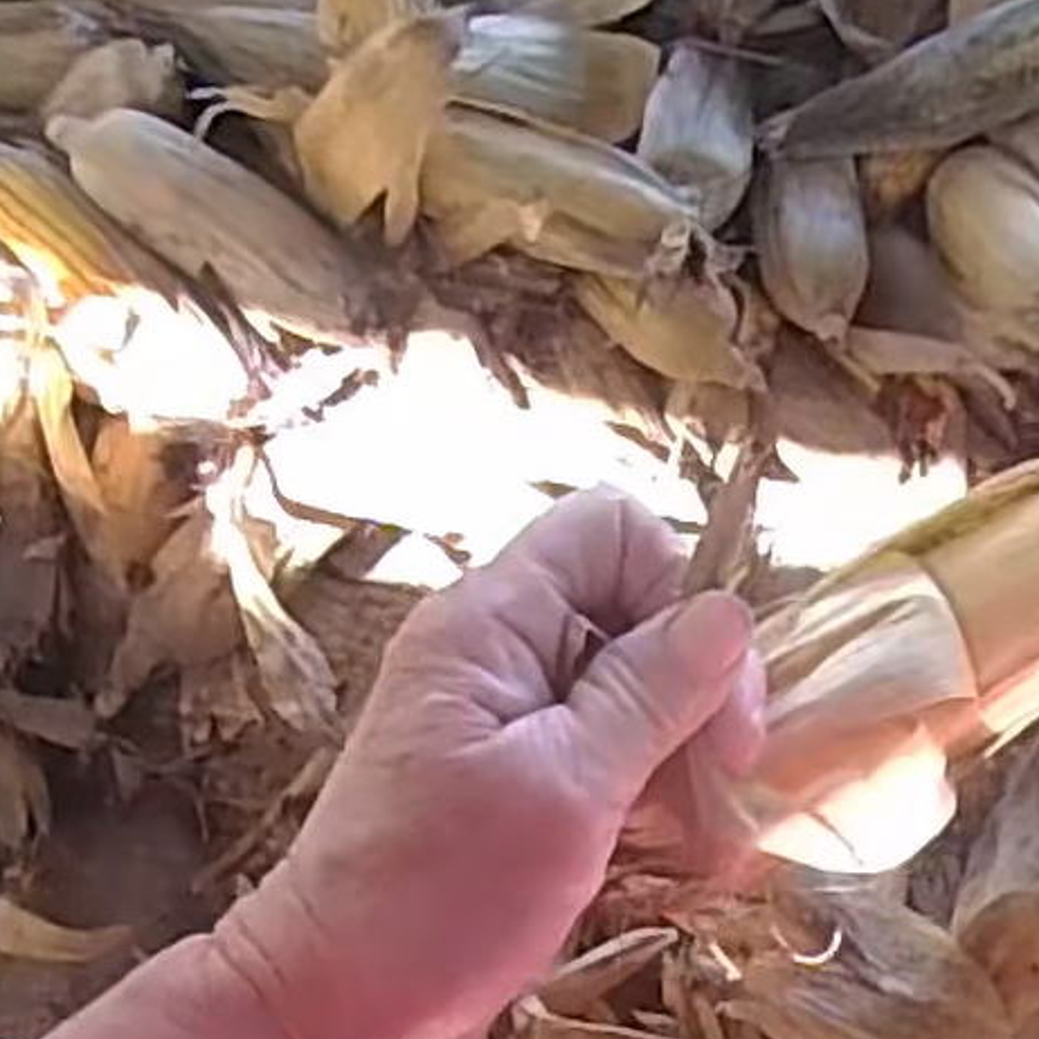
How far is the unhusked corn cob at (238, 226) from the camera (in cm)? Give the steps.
Edges: (54, 120), (382, 326)
True size ~ 20.4 cm
Size in the image = sqrt((382 - 54)**2 + (326 - 120)**2) = 387 px
Focal length ~ 1460 px
Distance from the camera = focal length * true size / size in the image = 1460 * 20.4 / 387 = 77.0 cm
